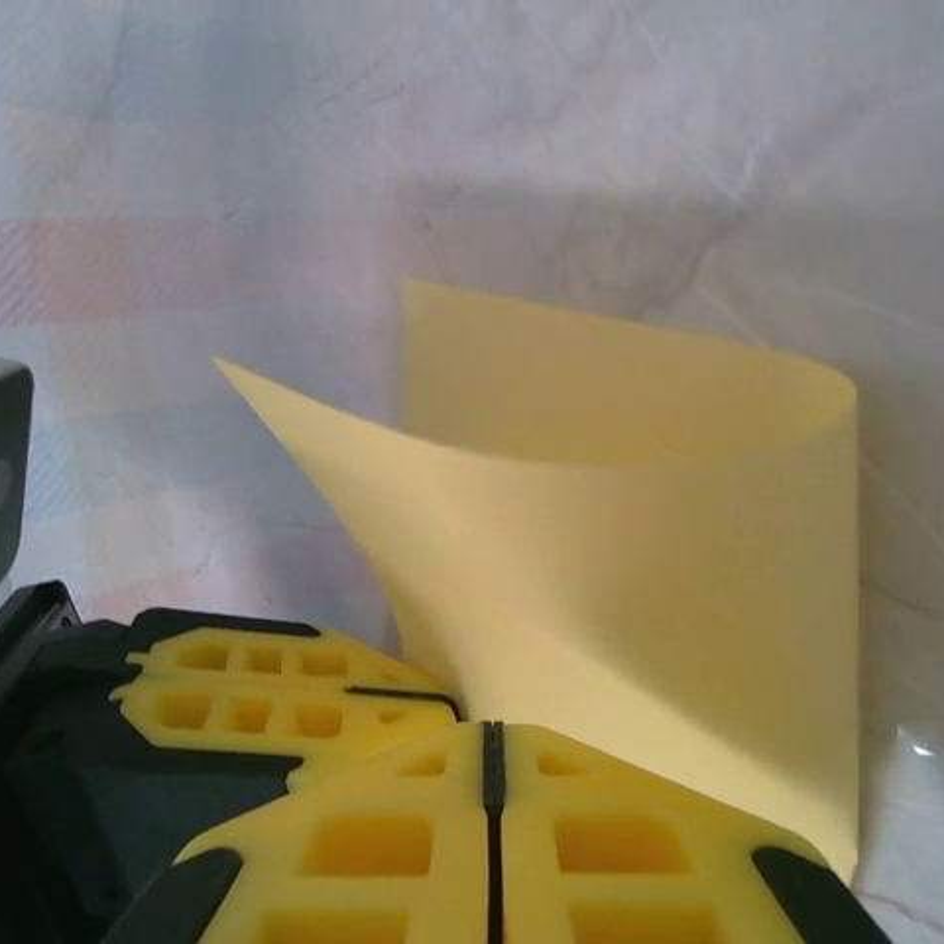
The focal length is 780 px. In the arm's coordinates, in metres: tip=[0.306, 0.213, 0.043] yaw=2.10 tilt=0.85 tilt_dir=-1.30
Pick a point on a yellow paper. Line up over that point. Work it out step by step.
Yellow paper: pixel (602, 522)
Where the gripper would land: (656, 671)
Offset right in the picture ≈ -0.009 m
Offset up in the picture ≈ 0.022 m
Picture right, in the arm's axes = (cos(yaw), sin(yaw)) = (cos(2.10), sin(2.10)) = (-0.505, 0.863)
Picture up, in the arm's axes = (-sin(yaw), cos(yaw)) = (-0.863, -0.505)
Move = offset right × picture right + offset up × picture up = -0.009 × (-0.505, 0.863) + 0.022 × (-0.863, -0.505) = (-0.014, -0.019) m
New position = tip + move = (0.306, 0.213) + (-0.014, -0.019) = (0.292, 0.194) m
Length of the move = √((-0.014)² + (-0.019)²) = 0.024 m
Lined up before the move (within 0.02 m)? 0.024 ≥ 0.02, so no
